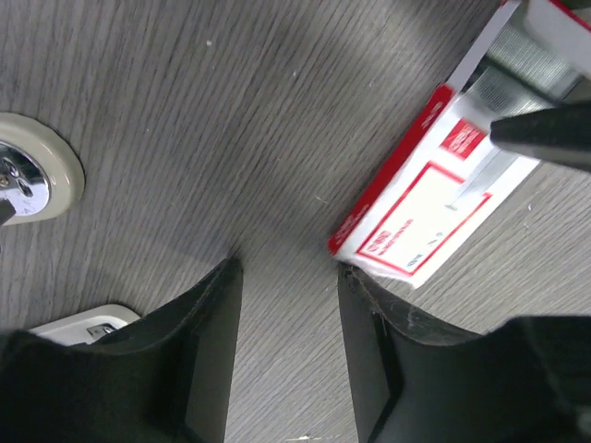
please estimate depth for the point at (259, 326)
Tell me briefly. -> Looks like 17.4 cm.
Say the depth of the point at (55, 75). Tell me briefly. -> About 10.7 cm from the camera.
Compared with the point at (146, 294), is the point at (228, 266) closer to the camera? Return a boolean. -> true
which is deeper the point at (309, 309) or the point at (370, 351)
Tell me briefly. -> The point at (309, 309) is farther.
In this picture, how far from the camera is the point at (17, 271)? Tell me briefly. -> The camera is 15.2 cm from the point at (17, 271).
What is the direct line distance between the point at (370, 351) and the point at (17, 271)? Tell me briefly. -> Roughly 15.1 cm in a straight line.
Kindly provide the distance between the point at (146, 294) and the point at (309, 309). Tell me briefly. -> The distance is about 7.4 cm.
